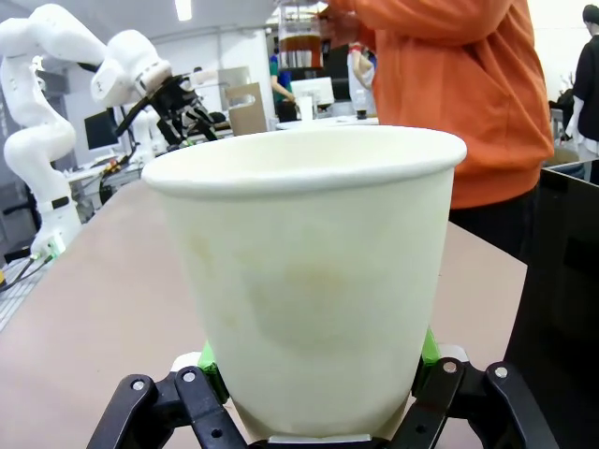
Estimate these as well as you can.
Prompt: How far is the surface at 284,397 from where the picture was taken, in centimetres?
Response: About 8.2 centimetres.

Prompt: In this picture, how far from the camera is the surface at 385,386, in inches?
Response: 3.4 inches or so.

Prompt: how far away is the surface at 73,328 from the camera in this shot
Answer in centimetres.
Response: 29.5 centimetres.

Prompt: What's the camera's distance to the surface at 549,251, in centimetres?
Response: About 12.8 centimetres.

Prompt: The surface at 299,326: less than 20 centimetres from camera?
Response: Yes.

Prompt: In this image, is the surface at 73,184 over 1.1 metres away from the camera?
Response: Yes.

